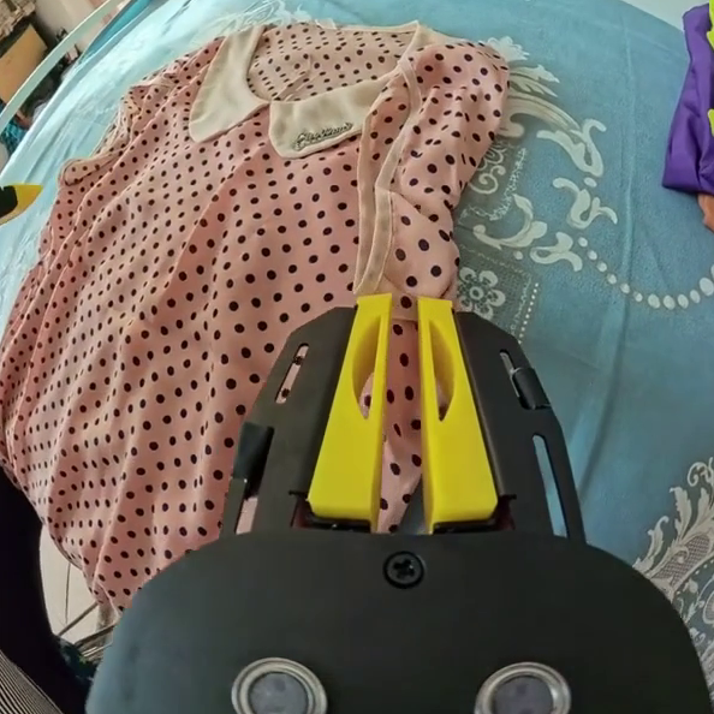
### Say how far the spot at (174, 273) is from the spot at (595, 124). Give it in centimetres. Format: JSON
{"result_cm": 39.3}

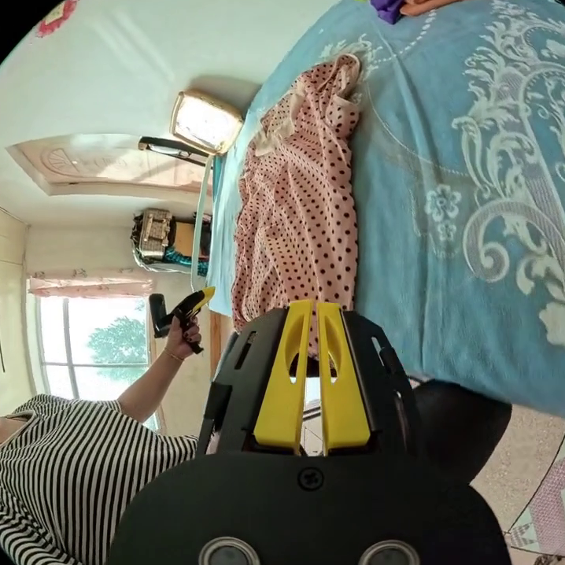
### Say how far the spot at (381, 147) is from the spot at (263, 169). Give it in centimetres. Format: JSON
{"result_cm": 40.7}

